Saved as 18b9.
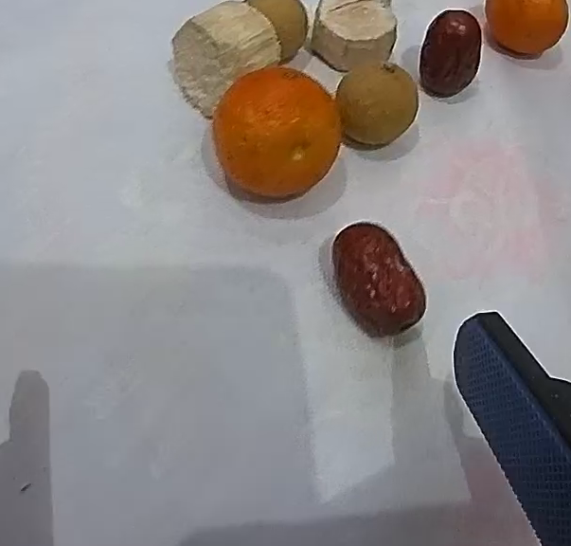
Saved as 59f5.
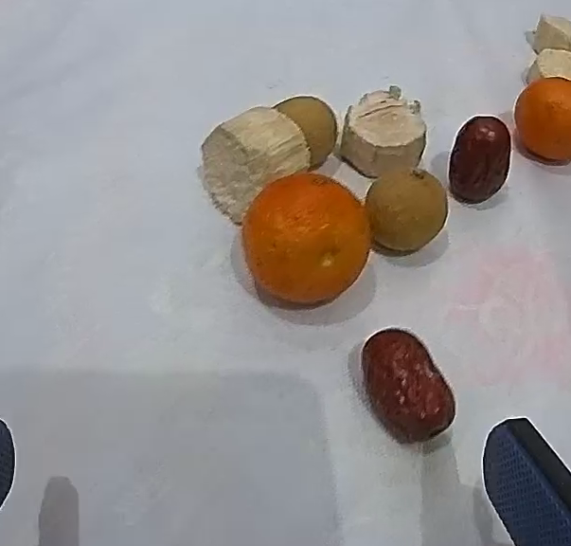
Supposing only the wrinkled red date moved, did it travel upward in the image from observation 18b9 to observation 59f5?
no
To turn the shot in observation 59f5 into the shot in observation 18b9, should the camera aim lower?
yes
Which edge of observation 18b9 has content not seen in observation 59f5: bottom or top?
bottom
